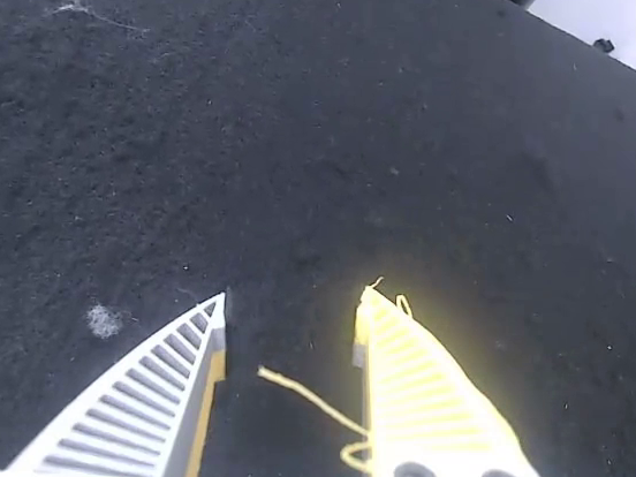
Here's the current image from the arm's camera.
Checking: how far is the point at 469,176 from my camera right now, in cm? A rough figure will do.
27
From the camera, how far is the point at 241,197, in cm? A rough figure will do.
21
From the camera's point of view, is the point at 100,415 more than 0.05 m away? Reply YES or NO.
YES.
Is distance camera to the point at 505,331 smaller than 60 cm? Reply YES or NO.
YES.
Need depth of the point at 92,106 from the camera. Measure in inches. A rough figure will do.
8
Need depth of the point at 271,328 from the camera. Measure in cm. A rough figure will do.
19
